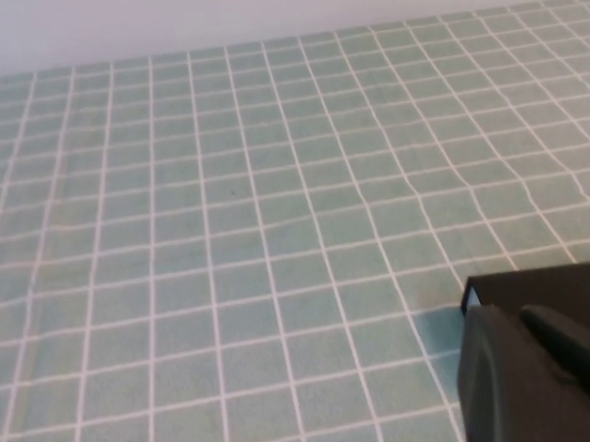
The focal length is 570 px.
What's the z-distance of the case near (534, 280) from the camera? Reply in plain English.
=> Looks like 39.5 centimetres.
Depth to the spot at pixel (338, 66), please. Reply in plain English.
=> Around 70.4 centimetres.
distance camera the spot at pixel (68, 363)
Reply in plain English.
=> About 41.7 centimetres.
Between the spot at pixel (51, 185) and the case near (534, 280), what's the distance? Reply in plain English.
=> Straight line: 45.3 centimetres.
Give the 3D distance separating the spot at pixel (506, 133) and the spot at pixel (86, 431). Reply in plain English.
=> 46.7 centimetres
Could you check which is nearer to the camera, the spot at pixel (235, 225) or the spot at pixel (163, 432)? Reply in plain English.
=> The spot at pixel (163, 432) is the nearer one.
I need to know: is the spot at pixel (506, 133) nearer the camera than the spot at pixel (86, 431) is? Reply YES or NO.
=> NO
